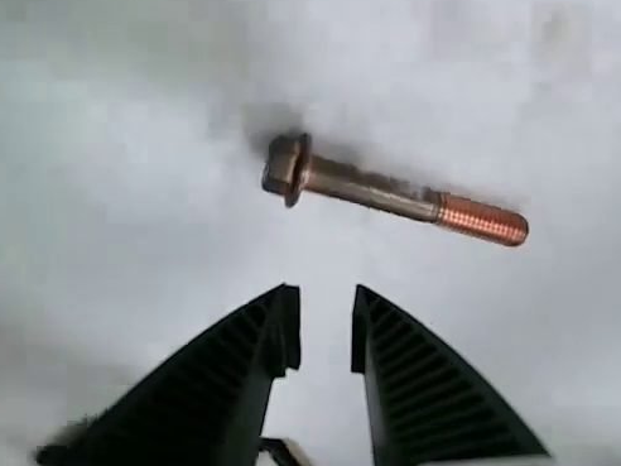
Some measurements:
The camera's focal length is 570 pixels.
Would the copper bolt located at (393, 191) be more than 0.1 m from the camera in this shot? yep
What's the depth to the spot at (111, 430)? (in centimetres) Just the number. 9.0
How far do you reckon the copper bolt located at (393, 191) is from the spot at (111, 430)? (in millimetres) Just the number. 101
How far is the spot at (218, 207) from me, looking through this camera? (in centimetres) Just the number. 17.9
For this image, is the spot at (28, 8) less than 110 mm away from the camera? nope
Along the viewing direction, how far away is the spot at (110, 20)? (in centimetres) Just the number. 14.7
